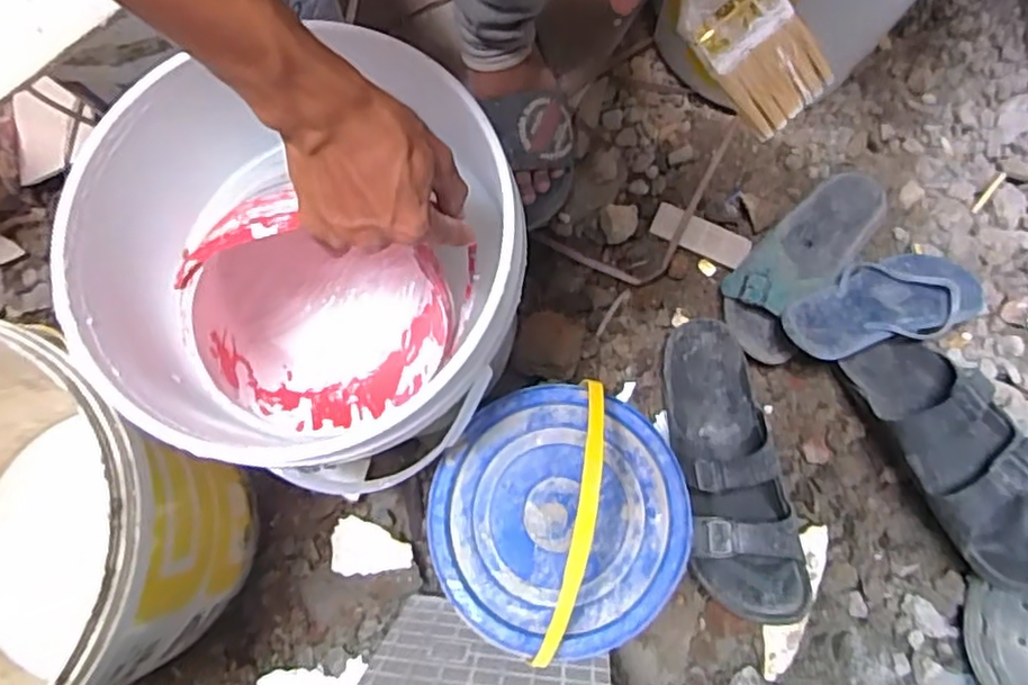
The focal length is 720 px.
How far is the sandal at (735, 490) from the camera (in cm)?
71.9
